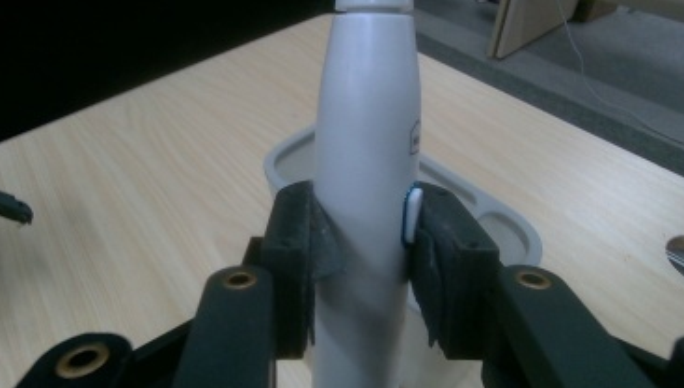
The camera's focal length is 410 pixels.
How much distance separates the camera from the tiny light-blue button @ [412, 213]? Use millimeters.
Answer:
92 mm.
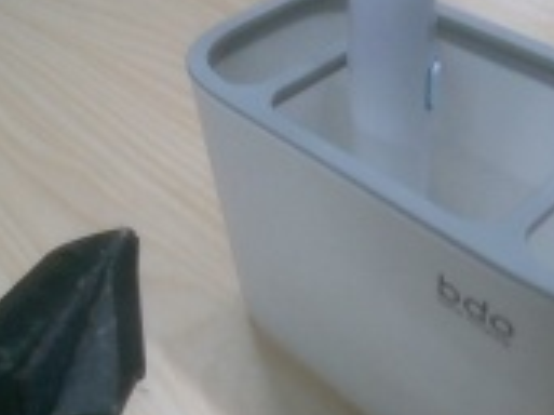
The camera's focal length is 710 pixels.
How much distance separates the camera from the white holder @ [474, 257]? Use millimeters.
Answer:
143 mm.
